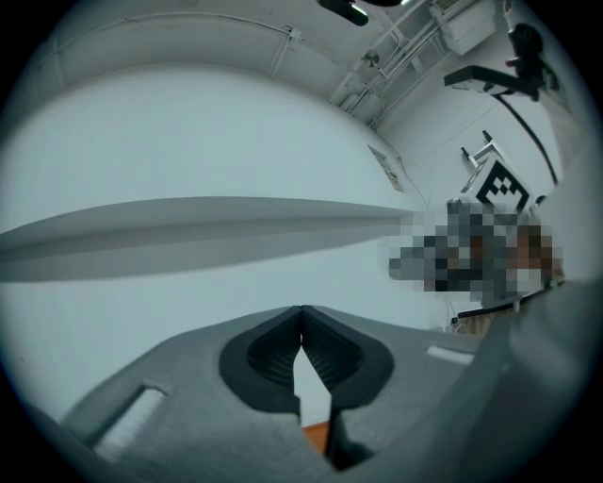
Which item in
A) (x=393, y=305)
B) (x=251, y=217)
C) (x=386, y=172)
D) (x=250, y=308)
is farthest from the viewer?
(x=386, y=172)

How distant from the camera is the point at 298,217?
2.050 feet

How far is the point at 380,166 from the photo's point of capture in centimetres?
106.7

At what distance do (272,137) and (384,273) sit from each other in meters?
0.979

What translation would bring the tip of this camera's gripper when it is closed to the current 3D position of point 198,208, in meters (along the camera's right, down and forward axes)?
(-0.307, -0.145, 0.243)

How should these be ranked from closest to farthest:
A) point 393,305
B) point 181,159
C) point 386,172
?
point 181,159 → point 393,305 → point 386,172

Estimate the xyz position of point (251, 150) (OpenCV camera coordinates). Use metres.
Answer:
(-0.180, -0.319, 0.438)

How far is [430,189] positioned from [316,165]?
68.89 inches

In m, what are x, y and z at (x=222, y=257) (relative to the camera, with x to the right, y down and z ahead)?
(-0.272, 0.057, 0.451)

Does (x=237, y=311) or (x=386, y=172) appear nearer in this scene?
(x=237, y=311)

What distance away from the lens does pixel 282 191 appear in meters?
0.439

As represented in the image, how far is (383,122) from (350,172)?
1926mm

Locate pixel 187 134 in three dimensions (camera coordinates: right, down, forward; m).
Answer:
(-0.389, -0.360, 0.334)

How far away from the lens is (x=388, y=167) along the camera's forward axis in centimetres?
125.0

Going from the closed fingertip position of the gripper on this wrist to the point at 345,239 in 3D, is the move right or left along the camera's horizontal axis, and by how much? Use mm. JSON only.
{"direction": "right", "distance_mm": 229}

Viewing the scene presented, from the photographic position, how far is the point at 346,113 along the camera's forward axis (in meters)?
1.378

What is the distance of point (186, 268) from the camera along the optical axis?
0.380 metres

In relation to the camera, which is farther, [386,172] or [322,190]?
[386,172]

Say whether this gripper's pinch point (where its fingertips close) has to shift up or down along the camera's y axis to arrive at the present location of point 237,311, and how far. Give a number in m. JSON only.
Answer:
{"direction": "down", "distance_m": 0.179}

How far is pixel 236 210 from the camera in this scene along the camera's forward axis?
1.410 feet

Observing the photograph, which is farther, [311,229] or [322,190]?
[311,229]

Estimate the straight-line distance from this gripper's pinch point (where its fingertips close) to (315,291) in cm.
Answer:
48.8

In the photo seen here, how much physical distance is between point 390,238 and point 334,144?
0.802 metres

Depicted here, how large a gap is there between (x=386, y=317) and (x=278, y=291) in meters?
0.684

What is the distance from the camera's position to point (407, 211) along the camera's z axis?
1075mm

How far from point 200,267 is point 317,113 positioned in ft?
4.136

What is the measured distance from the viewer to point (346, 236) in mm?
773
